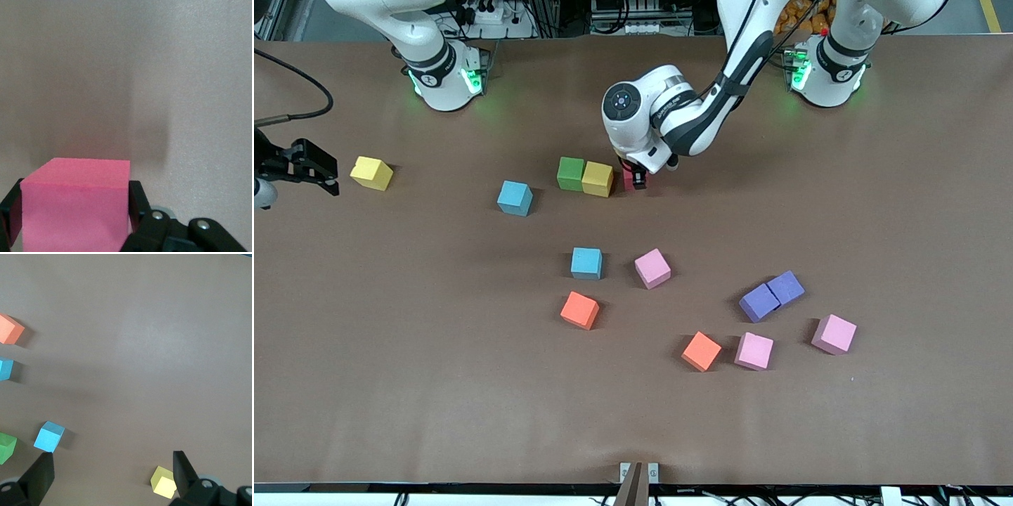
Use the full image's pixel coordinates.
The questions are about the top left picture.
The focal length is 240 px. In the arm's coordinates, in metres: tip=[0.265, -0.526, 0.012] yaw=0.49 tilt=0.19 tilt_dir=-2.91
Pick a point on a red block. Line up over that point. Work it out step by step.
Red block: at (76, 204)
Where the gripper would land: (79, 197)
Offset right in the picture ≈ 0.007 m
Offset up in the picture ≈ 0.010 m (as if seen from straight overhead; perspective puts the point's pixel below the landing spot)
Picture right, in the arm's axes = (cos(yaw), sin(yaw)) = (cos(0.49), sin(0.49)) = (0.882, 0.471)
Picture up, in the arm's axes = (-sin(yaw), cos(yaw)) = (-0.471, 0.882)
Move = offset right × picture right + offset up × picture up = 0.007 × (0.882, 0.471) + 0.010 × (-0.471, 0.882) = (0.001, 0.012) m
New position = tip + move = (0.265, -0.526) + (0.001, 0.012) = (0.266, -0.514) m
Length of the move = √(0.001² + 0.012²) = 0.012 m
Lined up before the move (within 0.02 m)? 0.012 < 0.02, so yes
